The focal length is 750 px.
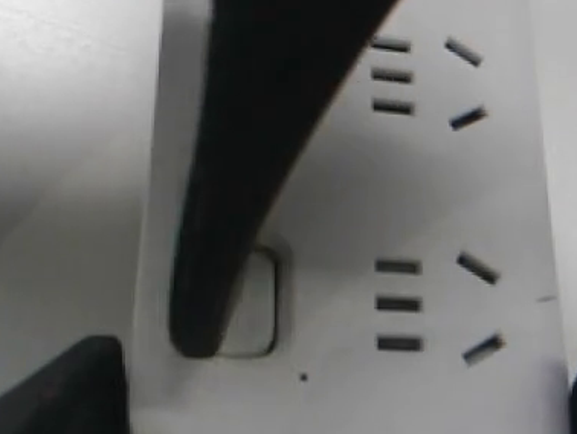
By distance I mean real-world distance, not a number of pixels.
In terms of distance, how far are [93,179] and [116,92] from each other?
2.0 centimetres

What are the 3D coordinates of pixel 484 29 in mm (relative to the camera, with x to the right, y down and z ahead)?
(38, -36, 142)

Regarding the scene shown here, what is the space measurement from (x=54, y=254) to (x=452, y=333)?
0.244 feet

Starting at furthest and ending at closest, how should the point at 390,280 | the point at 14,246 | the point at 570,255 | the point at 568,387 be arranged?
the point at 570,255, the point at 14,246, the point at 390,280, the point at 568,387

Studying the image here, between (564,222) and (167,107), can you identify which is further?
(564,222)

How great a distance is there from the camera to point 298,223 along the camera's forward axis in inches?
4.77

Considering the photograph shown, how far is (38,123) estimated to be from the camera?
15.2cm

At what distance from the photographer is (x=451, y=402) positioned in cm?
11.5

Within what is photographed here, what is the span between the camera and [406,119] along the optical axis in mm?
132

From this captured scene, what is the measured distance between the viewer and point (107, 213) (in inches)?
5.82

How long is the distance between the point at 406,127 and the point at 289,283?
3.6 centimetres

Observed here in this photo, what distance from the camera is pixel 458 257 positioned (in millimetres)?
124

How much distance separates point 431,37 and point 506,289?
0.049m

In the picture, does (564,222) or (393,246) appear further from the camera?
(564,222)

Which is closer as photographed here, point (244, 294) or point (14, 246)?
point (244, 294)

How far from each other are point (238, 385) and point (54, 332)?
44 mm

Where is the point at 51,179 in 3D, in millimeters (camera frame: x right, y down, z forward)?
(-45, -7, 148)

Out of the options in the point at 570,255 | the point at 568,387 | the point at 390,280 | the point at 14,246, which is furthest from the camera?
the point at 570,255

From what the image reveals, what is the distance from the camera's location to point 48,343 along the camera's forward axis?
13.8cm

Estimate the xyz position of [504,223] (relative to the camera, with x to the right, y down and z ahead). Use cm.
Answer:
(3.7, 0.1, 12.8)

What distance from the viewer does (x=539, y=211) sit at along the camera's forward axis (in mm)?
130

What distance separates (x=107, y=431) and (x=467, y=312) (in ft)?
0.194

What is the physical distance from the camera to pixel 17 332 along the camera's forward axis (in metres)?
0.137
